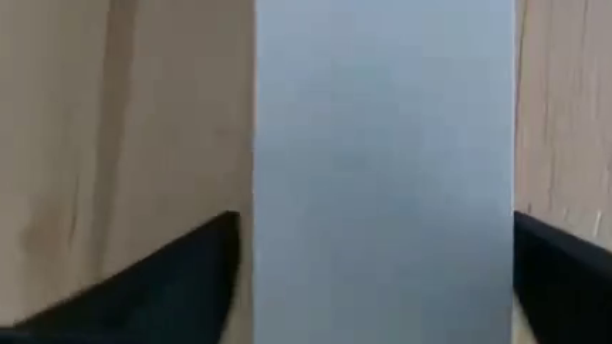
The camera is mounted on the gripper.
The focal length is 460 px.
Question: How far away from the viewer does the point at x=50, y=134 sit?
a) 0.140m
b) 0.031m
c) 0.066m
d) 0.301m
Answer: a)

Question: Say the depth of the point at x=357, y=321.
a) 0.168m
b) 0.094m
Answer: b)

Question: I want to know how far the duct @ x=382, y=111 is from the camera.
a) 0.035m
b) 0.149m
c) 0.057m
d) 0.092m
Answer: d)

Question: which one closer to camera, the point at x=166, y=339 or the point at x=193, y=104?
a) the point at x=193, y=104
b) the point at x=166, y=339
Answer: b)

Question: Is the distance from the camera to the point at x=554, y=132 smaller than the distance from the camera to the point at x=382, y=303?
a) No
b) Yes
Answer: a)

